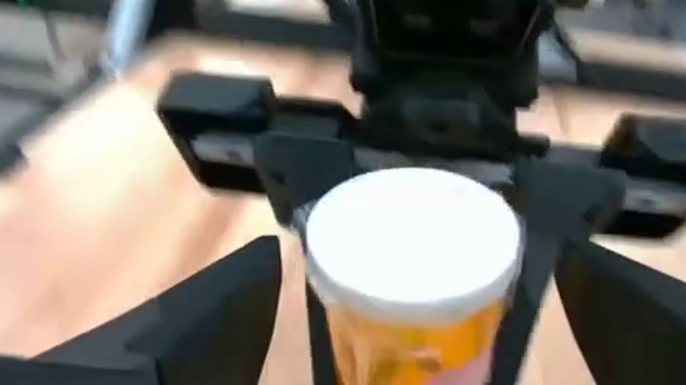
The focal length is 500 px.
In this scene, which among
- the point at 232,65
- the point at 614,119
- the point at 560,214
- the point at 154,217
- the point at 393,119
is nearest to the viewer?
the point at 560,214

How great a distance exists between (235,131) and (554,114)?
1.251 ft

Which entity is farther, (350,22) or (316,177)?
(350,22)

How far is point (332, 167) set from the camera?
155 mm

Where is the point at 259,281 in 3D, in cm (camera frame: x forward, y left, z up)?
(9.1, 1.5, -1.6)

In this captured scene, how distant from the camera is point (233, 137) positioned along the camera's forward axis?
0.174m

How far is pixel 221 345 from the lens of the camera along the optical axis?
0.250 feet

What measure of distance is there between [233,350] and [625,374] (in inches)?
2.52

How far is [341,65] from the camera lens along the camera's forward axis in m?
0.524

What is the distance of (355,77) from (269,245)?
9.1 cm

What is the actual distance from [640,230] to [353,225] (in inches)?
5.46

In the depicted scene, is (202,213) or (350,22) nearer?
(202,213)

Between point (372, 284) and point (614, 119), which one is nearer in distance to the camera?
point (372, 284)

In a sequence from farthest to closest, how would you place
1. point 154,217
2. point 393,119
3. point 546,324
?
point 154,217, point 546,324, point 393,119

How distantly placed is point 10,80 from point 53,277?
7.612 ft

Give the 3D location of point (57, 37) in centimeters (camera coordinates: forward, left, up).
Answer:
(209.9, 118.9, 64.8)

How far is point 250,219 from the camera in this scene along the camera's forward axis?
329 millimetres

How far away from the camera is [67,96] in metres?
0.443

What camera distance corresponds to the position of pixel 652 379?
74 millimetres

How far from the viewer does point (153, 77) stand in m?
0.479

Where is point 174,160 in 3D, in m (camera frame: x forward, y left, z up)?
(0.375, 0.124, 0.024)

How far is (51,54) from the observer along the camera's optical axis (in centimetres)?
212.8

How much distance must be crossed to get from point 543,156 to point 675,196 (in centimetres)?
4.3
